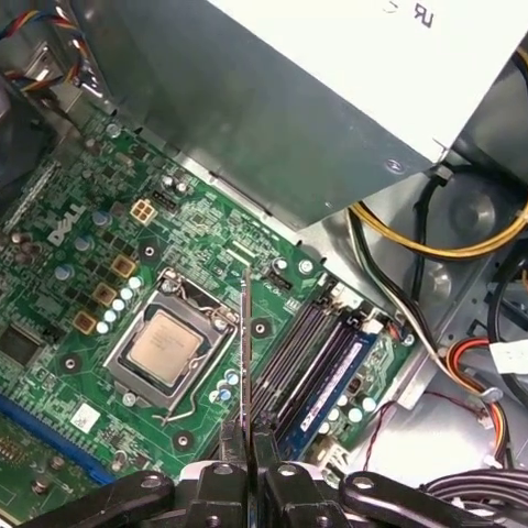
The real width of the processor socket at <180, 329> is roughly 0.046 meters.
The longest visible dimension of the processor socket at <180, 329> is 0.069 meters.
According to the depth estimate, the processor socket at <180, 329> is 0.235 meters from the camera.
